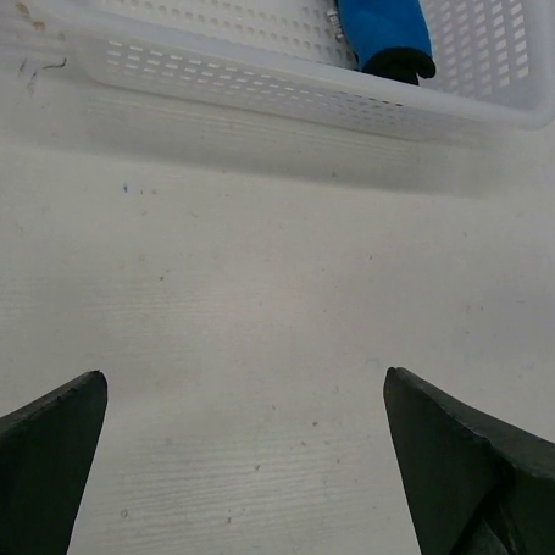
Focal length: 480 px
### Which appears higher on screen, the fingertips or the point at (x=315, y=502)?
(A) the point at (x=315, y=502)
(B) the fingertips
B

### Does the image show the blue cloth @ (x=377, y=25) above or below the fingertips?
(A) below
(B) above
B

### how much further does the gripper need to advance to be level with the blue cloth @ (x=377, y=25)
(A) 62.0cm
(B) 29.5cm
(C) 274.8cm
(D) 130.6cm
B

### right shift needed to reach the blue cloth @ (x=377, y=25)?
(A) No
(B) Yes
B

